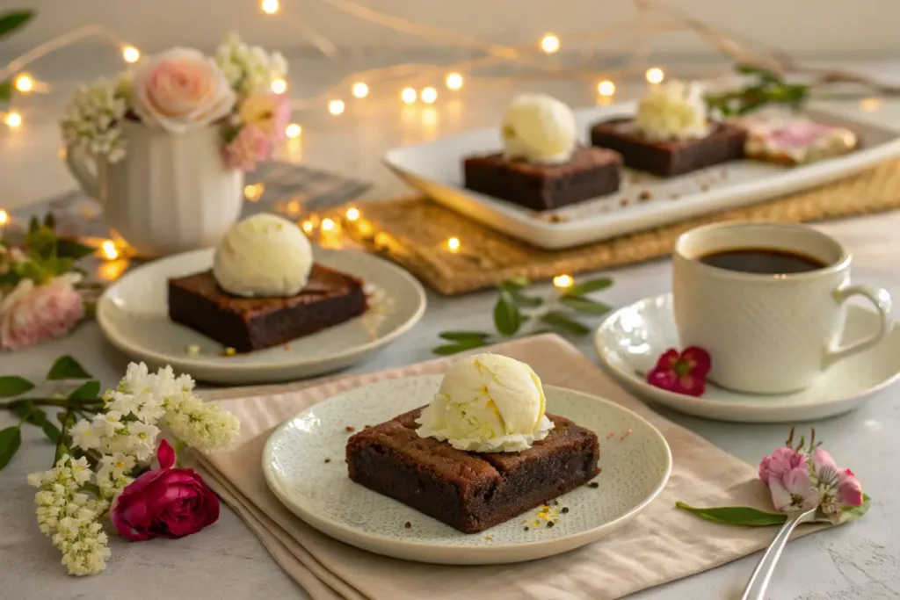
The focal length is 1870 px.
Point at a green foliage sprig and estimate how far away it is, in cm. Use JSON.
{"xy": [531, 314], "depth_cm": 107.8}
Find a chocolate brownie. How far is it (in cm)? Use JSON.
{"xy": [471, 473], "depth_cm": 81.6}
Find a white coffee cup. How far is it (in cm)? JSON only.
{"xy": [767, 307], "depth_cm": 92.8}
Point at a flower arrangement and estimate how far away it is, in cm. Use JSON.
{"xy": [186, 102], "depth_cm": 111.4}
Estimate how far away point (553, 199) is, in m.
1.213
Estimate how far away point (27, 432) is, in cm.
93.9
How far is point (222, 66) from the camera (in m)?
1.143
